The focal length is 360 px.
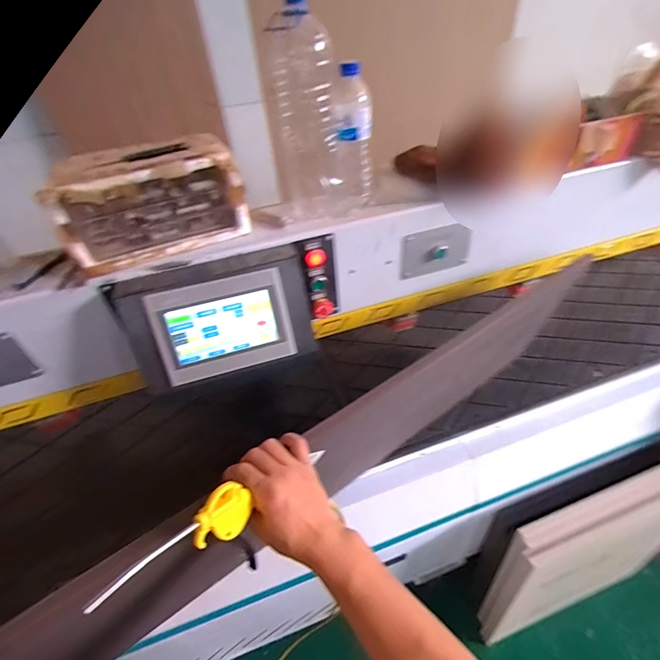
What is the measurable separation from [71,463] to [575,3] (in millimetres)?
1549

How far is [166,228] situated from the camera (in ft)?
1.91

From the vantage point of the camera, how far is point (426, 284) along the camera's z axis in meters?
0.77

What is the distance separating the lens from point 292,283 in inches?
23.22

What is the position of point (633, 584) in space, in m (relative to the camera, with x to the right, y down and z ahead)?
(1.087, 0.912, 1.302)

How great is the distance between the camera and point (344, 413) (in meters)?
0.48

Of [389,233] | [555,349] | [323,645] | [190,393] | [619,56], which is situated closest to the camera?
[190,393]

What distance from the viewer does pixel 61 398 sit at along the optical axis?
65.6 centimetres

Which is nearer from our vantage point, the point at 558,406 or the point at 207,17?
the point at 558,406

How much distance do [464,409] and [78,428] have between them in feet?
3.16

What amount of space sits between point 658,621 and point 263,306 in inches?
67.22

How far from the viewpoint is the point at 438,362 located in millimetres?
573

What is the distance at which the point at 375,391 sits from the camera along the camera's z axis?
0.51m

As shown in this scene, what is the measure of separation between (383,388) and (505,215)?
45.9 centimetres

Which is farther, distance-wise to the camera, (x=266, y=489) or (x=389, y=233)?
(x=389, y=233)

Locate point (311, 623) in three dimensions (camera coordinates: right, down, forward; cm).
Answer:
(-5.2, 83.2, 103.1)

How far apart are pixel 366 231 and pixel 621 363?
787mm

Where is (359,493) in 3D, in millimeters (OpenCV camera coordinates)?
(62, 346, 769)

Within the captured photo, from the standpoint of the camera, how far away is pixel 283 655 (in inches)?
43.55

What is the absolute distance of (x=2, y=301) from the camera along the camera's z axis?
531 mm

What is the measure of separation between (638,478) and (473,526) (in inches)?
16.90

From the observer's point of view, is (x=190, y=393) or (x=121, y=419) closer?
(x=190, y=393)

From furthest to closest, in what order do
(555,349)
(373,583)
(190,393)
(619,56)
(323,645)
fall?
(323,645)
(555,349)
(619,56)
(190,393)
(373,583)
